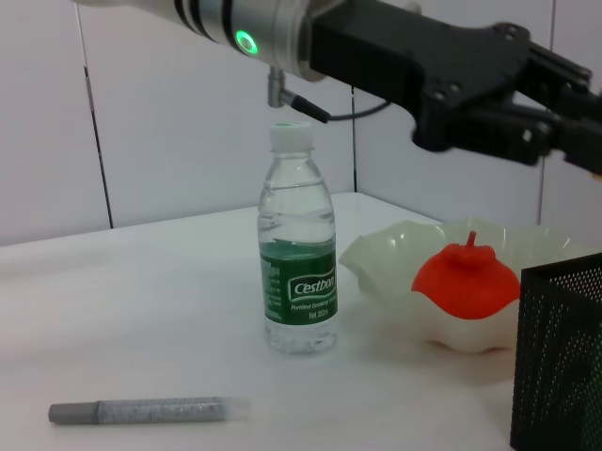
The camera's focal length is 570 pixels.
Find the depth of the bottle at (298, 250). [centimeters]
41.7

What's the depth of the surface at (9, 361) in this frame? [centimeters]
46.1

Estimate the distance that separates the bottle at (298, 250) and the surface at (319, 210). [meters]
0.033

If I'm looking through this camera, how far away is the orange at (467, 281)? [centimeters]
44.0

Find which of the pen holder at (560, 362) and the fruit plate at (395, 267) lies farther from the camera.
fruit plate

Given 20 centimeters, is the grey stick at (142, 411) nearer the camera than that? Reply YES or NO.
NO

